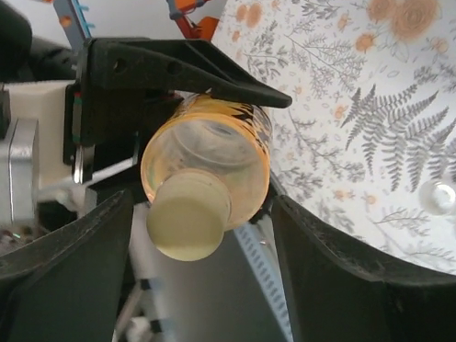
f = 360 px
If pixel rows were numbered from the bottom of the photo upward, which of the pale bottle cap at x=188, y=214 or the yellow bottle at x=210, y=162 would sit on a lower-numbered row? the pale bottle cap
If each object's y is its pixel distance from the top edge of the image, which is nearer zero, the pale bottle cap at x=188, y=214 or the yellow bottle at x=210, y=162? the yellow bottle
